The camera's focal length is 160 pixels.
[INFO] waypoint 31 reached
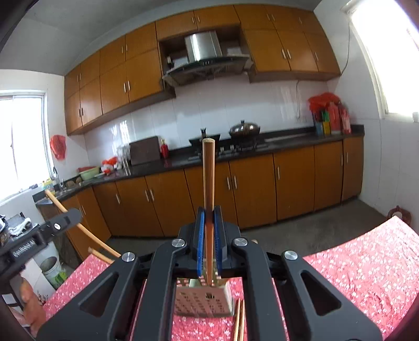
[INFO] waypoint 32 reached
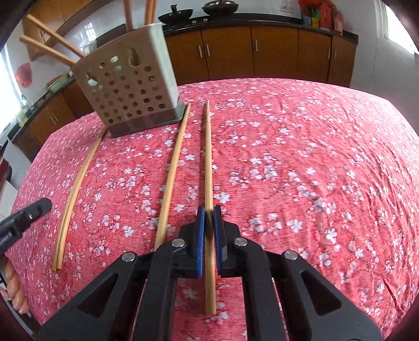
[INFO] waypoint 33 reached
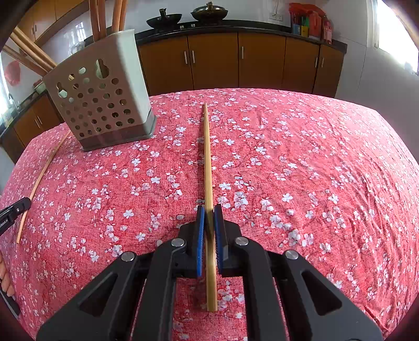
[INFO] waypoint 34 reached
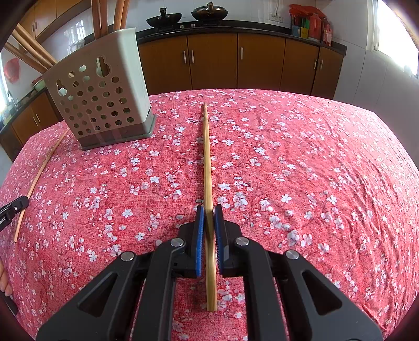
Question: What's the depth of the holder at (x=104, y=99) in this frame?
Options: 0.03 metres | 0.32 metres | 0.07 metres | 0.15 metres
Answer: 0.15 metres

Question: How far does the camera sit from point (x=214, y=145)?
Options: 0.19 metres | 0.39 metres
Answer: 0.19 metres

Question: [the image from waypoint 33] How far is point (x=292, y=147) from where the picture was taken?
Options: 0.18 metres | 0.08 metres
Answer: 0.18 metres

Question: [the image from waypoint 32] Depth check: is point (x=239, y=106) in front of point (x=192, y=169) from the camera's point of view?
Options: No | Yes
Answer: No

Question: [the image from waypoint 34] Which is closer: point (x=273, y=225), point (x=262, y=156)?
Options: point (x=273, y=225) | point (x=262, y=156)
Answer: point (x=273, y=225)

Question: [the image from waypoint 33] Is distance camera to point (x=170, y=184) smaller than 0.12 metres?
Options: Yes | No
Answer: No

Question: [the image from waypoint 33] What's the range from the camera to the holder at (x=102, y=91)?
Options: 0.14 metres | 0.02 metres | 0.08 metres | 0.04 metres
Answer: 0.14 metres

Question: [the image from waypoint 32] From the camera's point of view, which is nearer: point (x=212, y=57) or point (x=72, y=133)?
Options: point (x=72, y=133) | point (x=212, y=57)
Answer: point (x=72, y=133)

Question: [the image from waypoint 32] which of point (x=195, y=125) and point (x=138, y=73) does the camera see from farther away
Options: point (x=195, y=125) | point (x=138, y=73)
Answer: point (x=195, y=125)

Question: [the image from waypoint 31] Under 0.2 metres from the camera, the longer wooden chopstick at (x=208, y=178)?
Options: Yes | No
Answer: Yes

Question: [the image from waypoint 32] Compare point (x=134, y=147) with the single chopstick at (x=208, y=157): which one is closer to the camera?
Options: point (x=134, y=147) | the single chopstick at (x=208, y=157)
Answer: the single chopstick at (x=208, y=157)

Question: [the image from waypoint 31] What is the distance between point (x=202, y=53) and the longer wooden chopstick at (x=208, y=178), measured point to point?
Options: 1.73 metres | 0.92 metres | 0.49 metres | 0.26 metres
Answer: 1.73 metres

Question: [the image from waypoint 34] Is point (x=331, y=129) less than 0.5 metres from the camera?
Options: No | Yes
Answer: Yes

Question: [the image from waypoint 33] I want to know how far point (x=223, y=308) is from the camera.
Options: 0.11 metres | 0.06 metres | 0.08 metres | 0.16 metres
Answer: 0.08 metres

